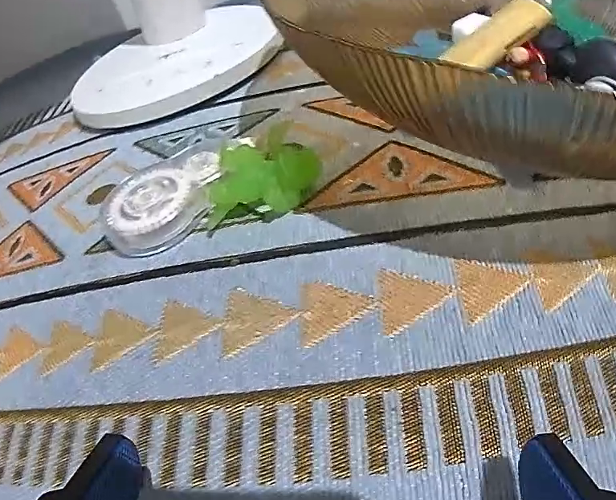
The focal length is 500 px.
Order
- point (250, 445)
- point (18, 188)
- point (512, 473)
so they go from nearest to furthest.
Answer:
point (512, 473) < point (250, 445) < point (18, 188)

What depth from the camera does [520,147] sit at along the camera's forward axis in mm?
137

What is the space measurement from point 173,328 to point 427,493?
10.5 centimetres

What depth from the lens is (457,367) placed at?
0.141m

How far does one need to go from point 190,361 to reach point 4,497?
3.50 inches

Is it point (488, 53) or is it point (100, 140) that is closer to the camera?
point (488, 53)

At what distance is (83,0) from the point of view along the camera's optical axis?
1.250 ft

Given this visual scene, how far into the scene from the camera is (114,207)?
21.3 cm

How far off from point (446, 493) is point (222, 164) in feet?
0.511

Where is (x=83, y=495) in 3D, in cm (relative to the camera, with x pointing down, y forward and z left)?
(4.7, 8.1, 4.4)

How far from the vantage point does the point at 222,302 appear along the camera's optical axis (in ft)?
0.582

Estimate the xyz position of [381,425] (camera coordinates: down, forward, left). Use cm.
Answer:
(5.0, 13.3, -2.1)

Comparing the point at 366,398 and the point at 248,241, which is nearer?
the point at 366,398

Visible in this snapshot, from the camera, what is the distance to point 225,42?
12.25 inches

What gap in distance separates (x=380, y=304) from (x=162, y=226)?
9.7 centimetres

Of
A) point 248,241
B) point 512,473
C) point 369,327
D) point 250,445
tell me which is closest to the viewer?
point 512,473

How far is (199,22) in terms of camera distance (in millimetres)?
341

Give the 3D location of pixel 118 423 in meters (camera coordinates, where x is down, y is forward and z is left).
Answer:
(0.057, 0.151, 0.064)

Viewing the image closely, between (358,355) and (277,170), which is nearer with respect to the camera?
(358,355)

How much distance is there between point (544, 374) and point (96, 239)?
0.648ft

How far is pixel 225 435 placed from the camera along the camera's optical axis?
0.141m

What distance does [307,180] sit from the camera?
20.0 cm

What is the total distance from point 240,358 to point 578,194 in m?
0.146
